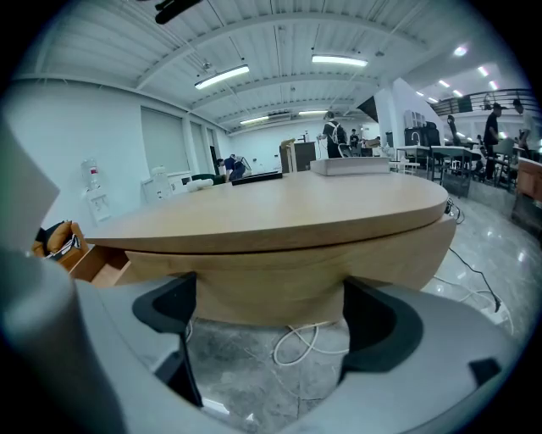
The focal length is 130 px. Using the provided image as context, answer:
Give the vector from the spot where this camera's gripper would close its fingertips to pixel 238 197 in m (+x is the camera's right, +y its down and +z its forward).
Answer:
(-0.039, -0.079, 0.081)

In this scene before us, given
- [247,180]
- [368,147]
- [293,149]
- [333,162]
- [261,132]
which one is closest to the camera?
[333,162]

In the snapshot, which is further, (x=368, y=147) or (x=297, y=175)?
(x=368, y=147)

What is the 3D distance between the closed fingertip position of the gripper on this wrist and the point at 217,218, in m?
0.063

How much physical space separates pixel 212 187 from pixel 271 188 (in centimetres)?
31.8

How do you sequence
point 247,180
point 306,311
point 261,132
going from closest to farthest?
point 306,311
point 247,180
point 261,132

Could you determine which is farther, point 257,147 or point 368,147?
point 257,147

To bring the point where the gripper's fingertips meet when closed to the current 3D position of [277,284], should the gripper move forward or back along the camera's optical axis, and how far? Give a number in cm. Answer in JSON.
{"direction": "back", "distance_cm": 2.3}

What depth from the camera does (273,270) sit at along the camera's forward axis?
8.0cm

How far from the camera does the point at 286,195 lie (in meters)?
0.149

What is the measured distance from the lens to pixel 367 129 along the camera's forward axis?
4.667 m

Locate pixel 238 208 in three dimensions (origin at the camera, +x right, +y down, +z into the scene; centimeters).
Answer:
(-3.1, -0.6, 12.9)

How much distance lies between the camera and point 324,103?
3.721 metres

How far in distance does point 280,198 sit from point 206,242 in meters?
0.087

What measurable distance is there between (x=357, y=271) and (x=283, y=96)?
17.274 ft

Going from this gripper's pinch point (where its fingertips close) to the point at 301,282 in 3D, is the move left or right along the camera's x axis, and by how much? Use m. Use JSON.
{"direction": "right", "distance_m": 0.029}

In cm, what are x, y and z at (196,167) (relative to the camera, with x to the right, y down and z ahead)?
(-226.6, -145.5, 352.7)

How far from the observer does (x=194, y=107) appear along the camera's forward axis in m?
2.769

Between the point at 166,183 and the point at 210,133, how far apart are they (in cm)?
554.8

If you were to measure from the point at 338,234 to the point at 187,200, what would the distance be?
306 millimetres

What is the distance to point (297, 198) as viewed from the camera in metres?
0.128

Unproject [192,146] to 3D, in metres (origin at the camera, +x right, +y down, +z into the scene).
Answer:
(-2.355, -2.100, 3.327)

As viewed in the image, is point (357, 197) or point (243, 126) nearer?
point (357, 197)

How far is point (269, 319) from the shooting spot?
111 mm

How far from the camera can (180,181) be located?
7.664ft

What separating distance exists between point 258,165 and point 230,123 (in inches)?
90.35

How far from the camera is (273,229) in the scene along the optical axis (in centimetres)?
7.5
